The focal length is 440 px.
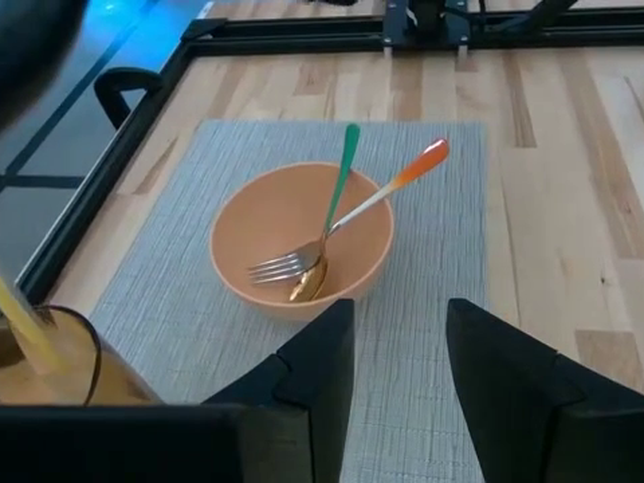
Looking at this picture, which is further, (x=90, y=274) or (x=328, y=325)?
(x=90, y=274)

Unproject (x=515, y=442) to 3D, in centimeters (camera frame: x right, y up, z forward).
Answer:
(3.1, -3.3, 6.7)

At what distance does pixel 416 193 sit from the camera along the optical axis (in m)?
0.452

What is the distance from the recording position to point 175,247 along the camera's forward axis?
0.457 m

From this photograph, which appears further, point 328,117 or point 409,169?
point 328,117

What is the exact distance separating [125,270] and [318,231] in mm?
198

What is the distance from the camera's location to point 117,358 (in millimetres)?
237

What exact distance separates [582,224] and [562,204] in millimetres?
30

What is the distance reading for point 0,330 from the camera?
0.766 feet

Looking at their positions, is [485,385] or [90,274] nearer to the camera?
[485,385]

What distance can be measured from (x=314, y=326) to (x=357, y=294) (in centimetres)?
24.0

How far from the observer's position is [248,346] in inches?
14.66

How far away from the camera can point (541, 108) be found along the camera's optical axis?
1.664 feet

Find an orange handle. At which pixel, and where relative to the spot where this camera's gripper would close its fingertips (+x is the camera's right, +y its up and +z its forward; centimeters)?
(416, 164), offset (5.4, 8.1, 23.1)

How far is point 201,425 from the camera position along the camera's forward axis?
0.036m

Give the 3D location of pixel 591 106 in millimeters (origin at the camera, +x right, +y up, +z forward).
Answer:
(327, 164, 497)

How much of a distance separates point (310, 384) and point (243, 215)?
0.334m

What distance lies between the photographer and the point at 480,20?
2.015 ft

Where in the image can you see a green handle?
(349, 145)
